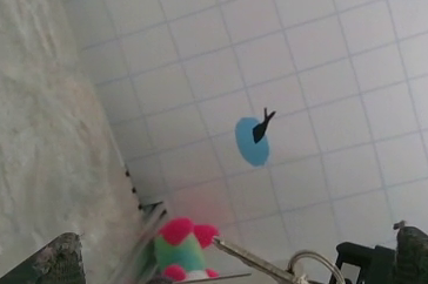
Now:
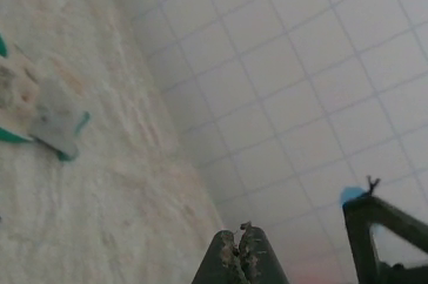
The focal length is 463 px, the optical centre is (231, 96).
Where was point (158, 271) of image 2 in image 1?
[46, 183]
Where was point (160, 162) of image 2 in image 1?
[56, 73]
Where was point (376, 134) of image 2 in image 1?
[278, 68]
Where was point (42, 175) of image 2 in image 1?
out of view
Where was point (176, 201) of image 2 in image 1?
[71, 115]
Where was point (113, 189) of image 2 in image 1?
[2, 94]
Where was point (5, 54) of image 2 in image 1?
out of view
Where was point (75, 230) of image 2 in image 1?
out of view
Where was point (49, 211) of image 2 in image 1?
out of view
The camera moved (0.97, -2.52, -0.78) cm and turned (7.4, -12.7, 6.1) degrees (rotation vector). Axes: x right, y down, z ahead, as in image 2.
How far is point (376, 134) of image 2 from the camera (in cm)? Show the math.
Same point in image 1: (278, 68)
Lens distortion: small
Without the rotation = (278, 68) rotated by (-7.4, 12.7, -6.1) degrees = (386, 117)
Parallax in y = 117 - 134 = -17 px
Pixels from centre = 117 - 96 = 21 px
Depth = (focal length · move down - pixels from centre · move ahead) / parallax = (463 · (-2.52) - 21 · (-0.78)) / (-17) = (-1166.76 - (-16.38)) / (-17) = -1150.38 / (-17) = 67.7 cm
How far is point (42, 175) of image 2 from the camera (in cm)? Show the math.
Same point in image 1: out of view, so can't triangulate
Depth ≈ 45.7 cm
